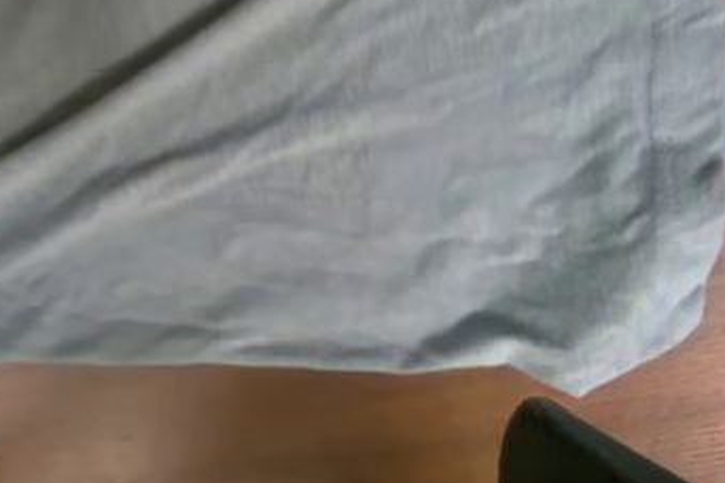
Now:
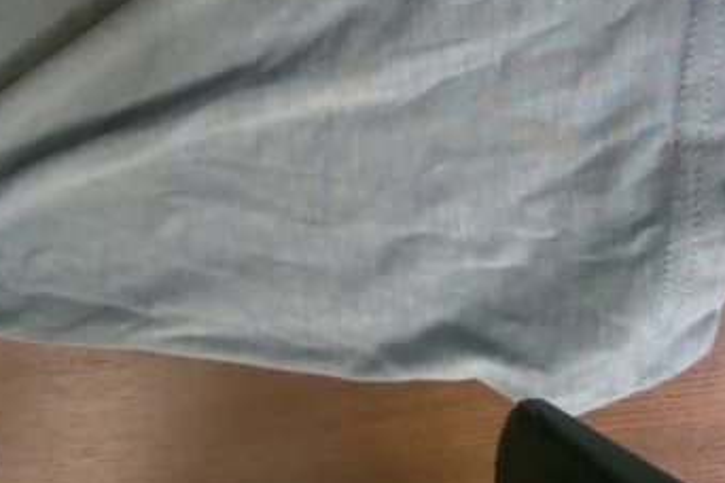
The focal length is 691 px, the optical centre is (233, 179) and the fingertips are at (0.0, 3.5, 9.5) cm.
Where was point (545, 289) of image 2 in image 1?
[557, 277]
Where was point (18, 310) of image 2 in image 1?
[98, 336]
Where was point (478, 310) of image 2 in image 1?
[502, 300]
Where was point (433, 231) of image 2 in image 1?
[459, 236]
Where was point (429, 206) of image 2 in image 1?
[454, 214]
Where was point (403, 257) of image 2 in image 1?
[436, 260]
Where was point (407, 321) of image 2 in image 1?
[443, 316]
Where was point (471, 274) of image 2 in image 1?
[494, 270]
